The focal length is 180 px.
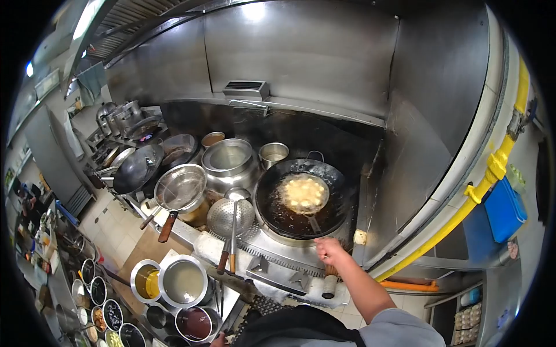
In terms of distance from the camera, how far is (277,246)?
79.3cm

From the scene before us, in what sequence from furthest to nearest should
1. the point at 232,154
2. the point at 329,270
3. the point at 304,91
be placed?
the point at 232,154 → the point at 304,91 → the point at 329,270

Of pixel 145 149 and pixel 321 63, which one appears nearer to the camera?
pixel 321 63

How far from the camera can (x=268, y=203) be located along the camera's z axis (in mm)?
811

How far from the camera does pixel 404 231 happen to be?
0.41 meters

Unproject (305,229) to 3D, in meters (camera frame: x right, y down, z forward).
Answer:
(0.115, 0.207, 0.720)

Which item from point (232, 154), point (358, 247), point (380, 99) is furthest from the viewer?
point (232, 154)

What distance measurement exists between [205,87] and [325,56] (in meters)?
0.85

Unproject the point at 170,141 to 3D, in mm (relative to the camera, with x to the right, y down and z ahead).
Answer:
(-860, -308, 1207)

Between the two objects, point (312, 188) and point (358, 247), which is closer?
point (358, 247)

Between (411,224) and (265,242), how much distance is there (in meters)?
0.63

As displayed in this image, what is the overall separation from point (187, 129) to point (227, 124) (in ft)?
1.28

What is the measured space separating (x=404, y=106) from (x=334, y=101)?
0.48m

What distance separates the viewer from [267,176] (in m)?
0.88

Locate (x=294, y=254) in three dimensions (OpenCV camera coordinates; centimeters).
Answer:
(7.8, 35.1, 79.1)

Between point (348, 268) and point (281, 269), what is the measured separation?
28.1cm

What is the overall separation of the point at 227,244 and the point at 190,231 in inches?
8.81

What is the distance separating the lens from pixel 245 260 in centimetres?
66.4

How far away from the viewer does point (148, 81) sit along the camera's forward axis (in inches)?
46.89

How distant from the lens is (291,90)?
96.7 cm

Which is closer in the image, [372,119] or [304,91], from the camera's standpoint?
[372,119]

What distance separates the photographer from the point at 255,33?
827 mm

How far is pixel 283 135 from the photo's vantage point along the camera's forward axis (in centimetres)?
104.4
